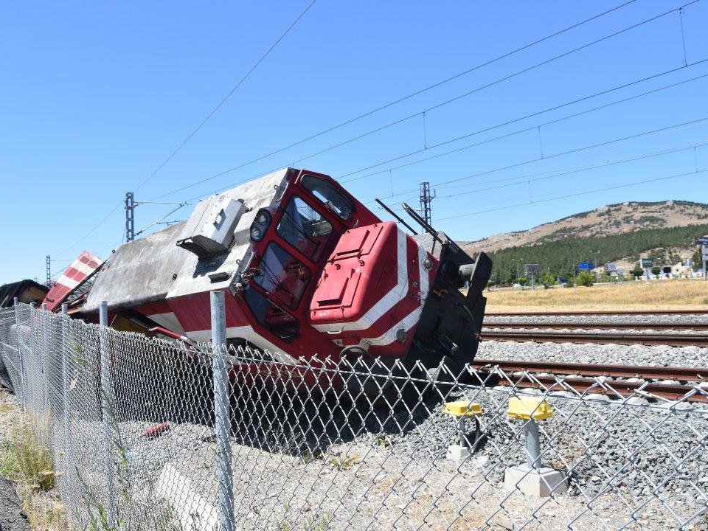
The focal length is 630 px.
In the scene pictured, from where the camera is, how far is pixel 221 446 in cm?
307

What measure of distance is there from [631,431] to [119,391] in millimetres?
4617

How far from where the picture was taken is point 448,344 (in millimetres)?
8708

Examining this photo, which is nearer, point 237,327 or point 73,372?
point 73,372

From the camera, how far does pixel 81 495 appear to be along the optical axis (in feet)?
17.4

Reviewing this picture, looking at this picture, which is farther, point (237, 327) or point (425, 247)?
point (425, 247)

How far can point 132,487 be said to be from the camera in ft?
15.2

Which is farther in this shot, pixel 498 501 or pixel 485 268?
pixel 485 268

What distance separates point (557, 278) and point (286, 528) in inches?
3142

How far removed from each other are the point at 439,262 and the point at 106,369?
5.29 metres

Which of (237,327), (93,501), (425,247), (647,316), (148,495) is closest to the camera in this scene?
(148,495)

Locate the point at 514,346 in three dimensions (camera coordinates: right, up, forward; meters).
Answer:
(3.43, -1.74, 13.54)

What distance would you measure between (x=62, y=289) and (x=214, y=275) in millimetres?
8986

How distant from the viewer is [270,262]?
7.90 metres

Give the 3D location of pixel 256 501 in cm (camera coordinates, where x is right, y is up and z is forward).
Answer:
(-87, -209, 561)

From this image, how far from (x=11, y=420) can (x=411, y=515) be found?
8.02 meters

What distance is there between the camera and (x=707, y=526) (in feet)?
13.5

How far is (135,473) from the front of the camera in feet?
15.8

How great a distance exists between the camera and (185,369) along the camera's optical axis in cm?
463

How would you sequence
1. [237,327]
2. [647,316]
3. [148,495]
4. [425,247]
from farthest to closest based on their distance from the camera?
1. [647,316]
2. [425,247]
3. [237,327]
4. [148,495]

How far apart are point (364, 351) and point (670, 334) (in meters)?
7.82

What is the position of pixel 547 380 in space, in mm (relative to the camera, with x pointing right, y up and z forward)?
(2735, -1631, 8955)

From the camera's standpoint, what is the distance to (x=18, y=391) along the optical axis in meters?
11.0
